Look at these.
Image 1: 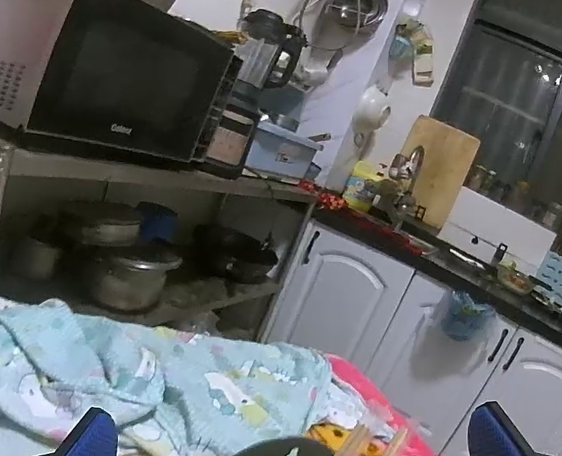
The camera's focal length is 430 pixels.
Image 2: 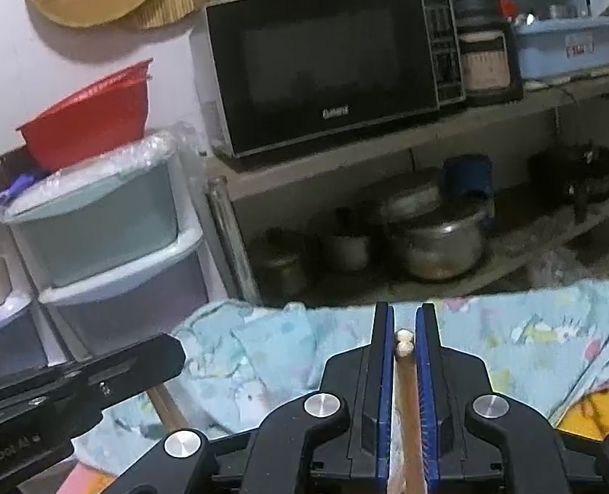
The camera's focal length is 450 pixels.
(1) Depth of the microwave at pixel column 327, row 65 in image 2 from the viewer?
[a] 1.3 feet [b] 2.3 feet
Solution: b
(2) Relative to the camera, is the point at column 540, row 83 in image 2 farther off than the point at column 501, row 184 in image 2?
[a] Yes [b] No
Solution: b
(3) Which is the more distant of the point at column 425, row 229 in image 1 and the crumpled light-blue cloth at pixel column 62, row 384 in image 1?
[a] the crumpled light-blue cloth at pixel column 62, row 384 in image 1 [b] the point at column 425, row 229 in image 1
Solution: b
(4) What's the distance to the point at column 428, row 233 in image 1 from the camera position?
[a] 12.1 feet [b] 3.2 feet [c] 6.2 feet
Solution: c
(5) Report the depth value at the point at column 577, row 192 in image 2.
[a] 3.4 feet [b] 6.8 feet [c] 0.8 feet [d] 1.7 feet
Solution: a
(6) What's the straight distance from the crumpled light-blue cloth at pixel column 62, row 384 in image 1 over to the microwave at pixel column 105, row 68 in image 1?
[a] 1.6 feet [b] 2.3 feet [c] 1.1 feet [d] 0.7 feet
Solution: a
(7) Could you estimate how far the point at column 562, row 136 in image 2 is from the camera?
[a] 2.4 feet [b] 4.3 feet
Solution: b
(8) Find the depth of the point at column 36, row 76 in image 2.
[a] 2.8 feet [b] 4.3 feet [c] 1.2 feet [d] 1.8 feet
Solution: a
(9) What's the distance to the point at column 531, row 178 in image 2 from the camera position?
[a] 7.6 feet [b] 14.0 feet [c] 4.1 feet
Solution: c
